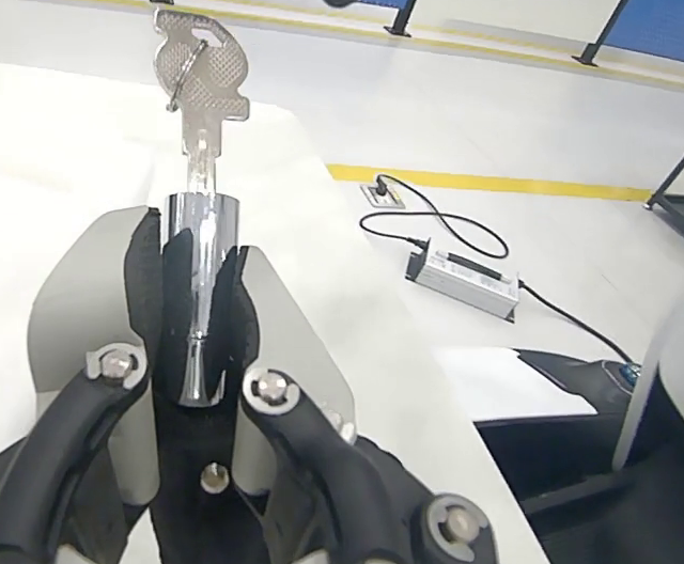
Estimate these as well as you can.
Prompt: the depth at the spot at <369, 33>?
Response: 311.8 centimeters

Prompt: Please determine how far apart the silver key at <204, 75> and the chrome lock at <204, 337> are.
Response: 6.7 centimeters

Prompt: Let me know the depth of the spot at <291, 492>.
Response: 8.2 centimeters

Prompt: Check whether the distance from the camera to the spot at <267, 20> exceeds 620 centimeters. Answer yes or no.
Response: no

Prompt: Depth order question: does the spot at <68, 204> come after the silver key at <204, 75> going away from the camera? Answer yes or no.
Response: yes

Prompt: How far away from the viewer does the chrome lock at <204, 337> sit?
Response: 10.8 centimeters

